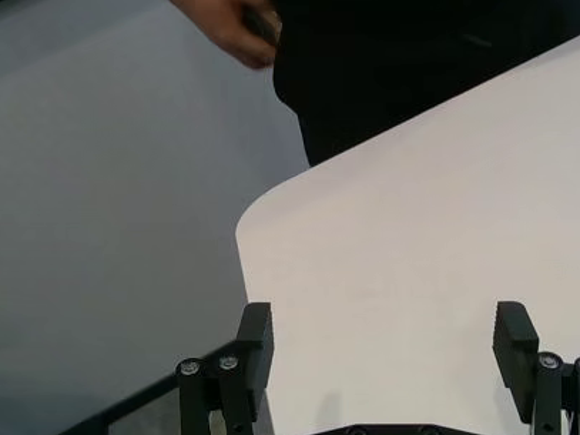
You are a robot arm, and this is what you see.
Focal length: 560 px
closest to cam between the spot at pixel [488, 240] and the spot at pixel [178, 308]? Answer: the spot at pixel [488, 240]
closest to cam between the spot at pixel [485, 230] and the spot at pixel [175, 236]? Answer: the spot at pixel [485, 230]
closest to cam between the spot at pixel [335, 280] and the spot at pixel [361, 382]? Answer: the spot at pixel [361, 382]
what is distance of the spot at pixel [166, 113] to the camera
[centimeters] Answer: 123.4 centimetres
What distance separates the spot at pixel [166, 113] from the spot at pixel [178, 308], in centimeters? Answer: 52.4 centimetres
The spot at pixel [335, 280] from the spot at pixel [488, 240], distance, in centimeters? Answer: 9.4 centimetres
